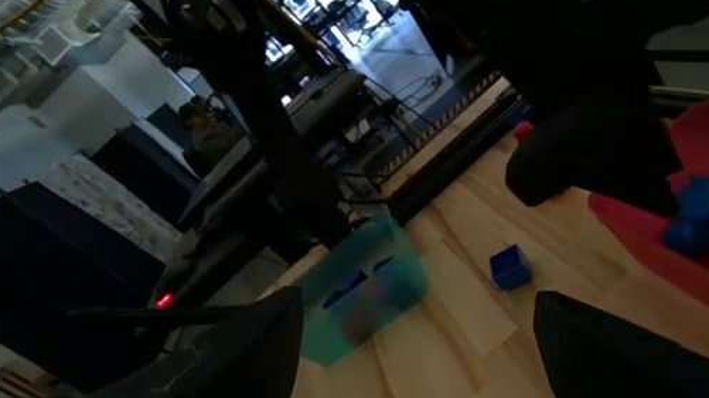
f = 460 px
For this image, determine the depth of the blue cube at column 510, row 266. 43.1 cm
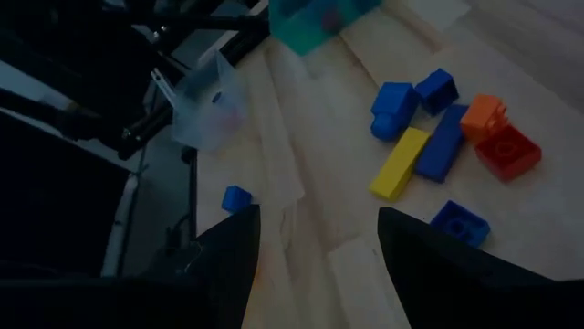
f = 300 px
For this image, determine the depth of the red block at column 509, row 154. 22.6 cm
